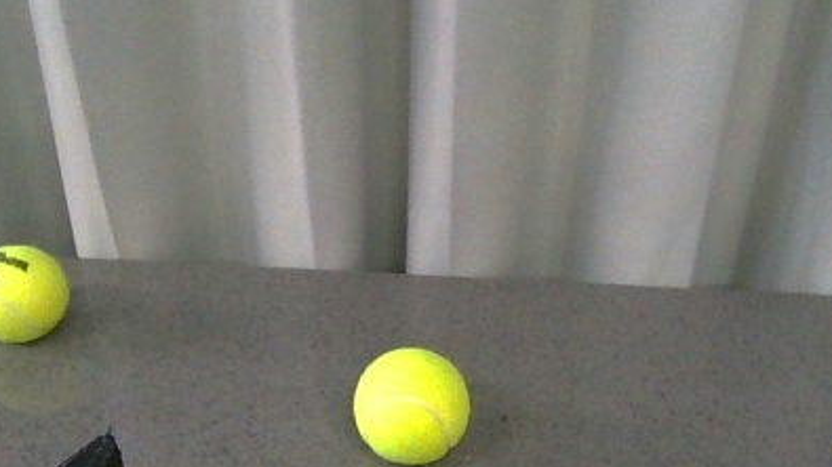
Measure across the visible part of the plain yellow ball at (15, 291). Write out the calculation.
Physical span: about 6.6 cm
Endpoints: (15, 247), (15, 341)
Span in pixels = 341 - 247 = 94 px
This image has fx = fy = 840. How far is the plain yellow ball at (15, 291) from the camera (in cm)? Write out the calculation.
Distance = focal length * physical span / span in pixels = 840 * 6.6 / 94 = 59.0 cm
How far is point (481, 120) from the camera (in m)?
0.619
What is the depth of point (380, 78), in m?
0.638
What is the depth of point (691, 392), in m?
0.559
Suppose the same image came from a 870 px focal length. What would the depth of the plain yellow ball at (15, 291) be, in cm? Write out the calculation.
Distance = focal length * physical span / span in pixels = 870 * 6.6 / 94 = 61.1 cm
